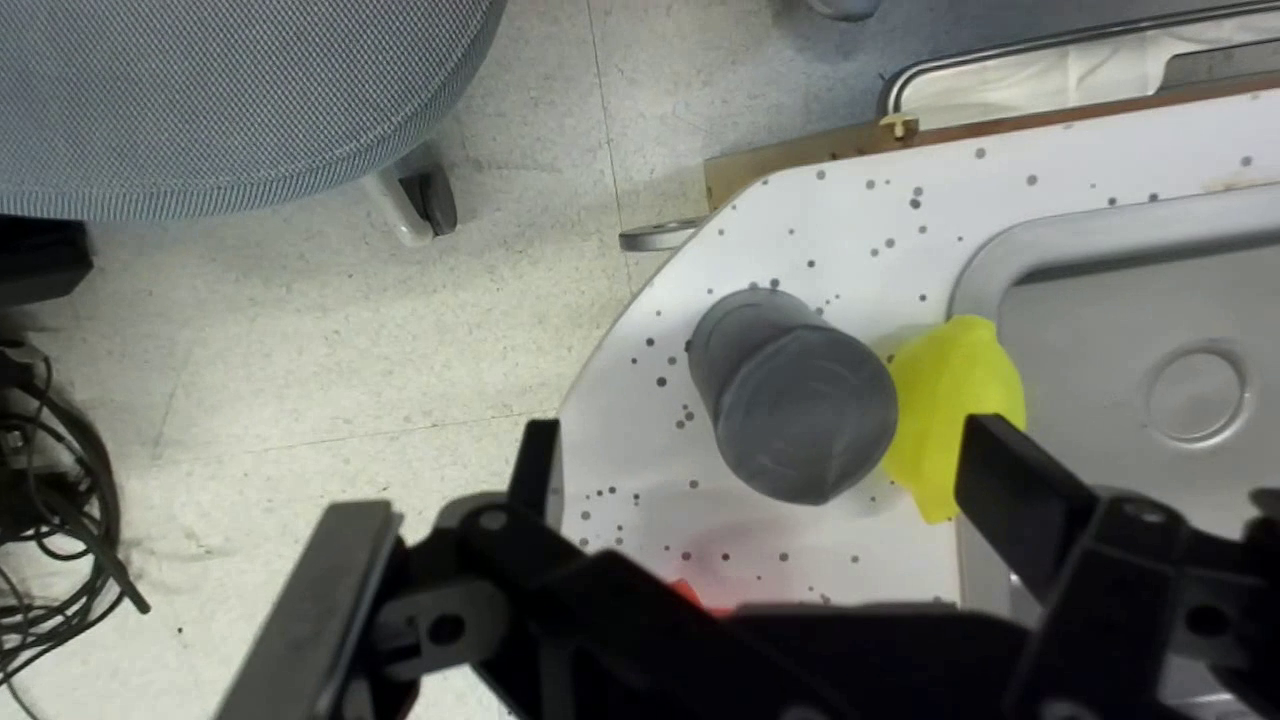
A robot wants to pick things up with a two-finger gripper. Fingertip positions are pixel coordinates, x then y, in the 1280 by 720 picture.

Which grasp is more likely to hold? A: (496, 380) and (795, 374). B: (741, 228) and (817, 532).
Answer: B

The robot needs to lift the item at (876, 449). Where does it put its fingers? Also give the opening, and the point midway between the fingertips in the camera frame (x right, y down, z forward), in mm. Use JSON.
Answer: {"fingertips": [[684, 453], [890, 316]], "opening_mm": 65, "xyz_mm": [38, 7, 194]}

